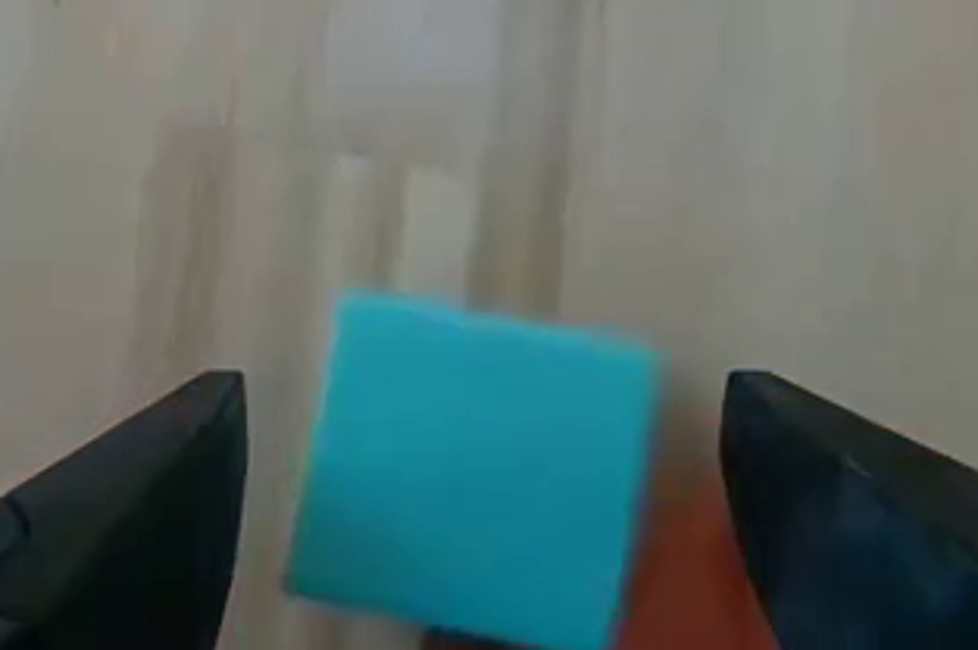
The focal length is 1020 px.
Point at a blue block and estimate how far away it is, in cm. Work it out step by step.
Position in the image: (482, 442)
Opposite edges: (313, 440), (637, 505)
Span in pixels = √((637 - 313)² + (505 - 440)²) = 330 px
True span ≈ 3.0 cm
Distance from the camera = focal length · true span / span in pixels = 1020 · 3.0 / 330 = 9.3 cm
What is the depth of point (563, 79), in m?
0.126
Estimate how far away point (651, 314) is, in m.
0.124
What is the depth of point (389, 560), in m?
0.091
